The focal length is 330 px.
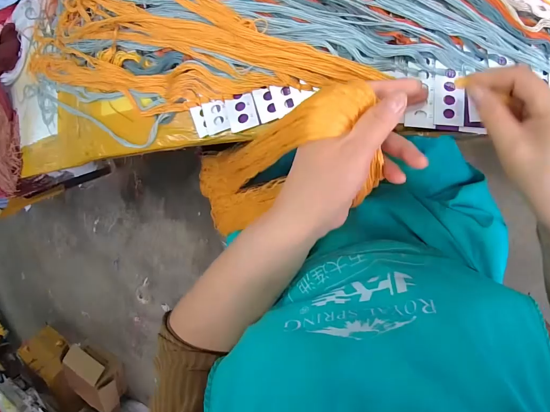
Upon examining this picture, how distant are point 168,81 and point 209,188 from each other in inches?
8.03

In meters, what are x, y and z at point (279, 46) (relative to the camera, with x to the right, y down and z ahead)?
(-0.003, -0.152, 0.291)

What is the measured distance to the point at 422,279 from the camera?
224mm

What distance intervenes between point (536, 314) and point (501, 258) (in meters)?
0.22

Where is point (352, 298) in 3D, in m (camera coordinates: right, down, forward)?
(0.054, 0.068, 0.227)

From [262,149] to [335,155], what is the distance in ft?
0.39

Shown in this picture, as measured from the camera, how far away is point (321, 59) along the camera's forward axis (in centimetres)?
28.5

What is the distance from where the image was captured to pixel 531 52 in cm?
21.7

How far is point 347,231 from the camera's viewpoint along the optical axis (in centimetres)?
37.5

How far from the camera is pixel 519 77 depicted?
0.539ft

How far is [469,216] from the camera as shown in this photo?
36.1cm

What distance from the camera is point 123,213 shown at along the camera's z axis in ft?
4.44

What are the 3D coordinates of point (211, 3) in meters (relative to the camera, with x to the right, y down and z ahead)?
(-0.081, -0.205, 0.294)

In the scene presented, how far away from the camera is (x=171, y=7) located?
1.038 feet

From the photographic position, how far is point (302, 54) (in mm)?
291

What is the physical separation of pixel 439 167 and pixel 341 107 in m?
0.24

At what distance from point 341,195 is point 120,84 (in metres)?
0.35
